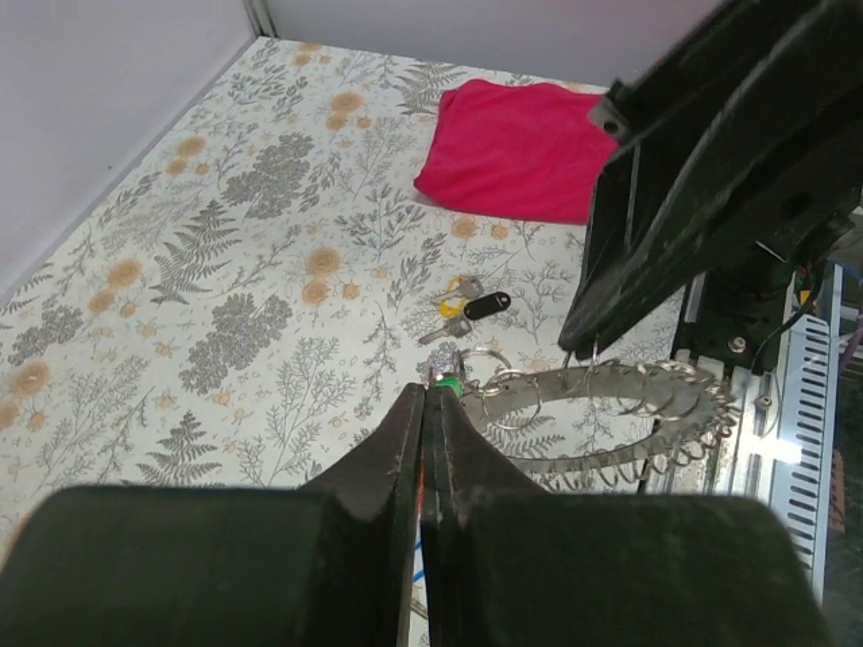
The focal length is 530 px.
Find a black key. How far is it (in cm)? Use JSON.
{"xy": [488, 305], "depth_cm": 52.0}
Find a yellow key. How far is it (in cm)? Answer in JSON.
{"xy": [453, 305], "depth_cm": 52.9}
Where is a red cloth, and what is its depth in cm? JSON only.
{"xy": [519, 130], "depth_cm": 63.0}
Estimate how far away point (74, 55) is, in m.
0.624
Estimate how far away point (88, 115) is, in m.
0.658
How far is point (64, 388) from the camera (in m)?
0.528
